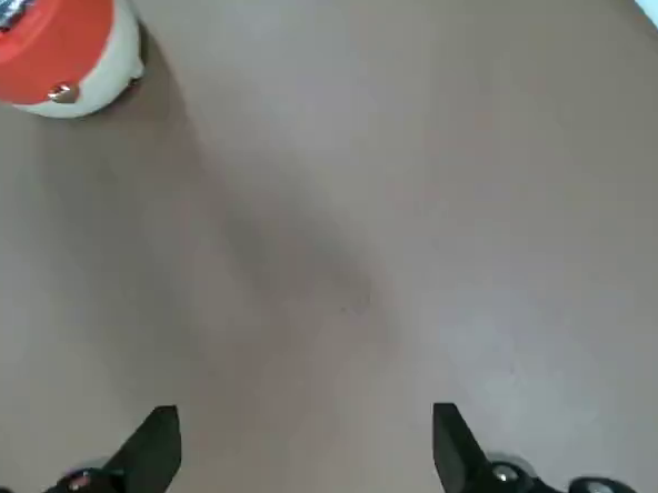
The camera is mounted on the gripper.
Please report the distance between the lens and the point at (378, 6). No need to be exact. Don't use digits.
Forty-eight centimetres.
Depth of the point at (43, 385) from the viewer? No need to be exact. Don't use digits.
Forty-nine centimetres.
Depth estimate for the point at (456, 340), please. No need to be exact. Don't use digits.
Forty-two centimetres.
Based on this photo, what's the distance between the point at (456, 340) and the point at (43, 385)? No need to be exact. Don't use digits.
Forty-six centimetres.
what depth is the point at (72, 122) at
No need to be exact. Don't use digits.
Fifty-three centimetres.
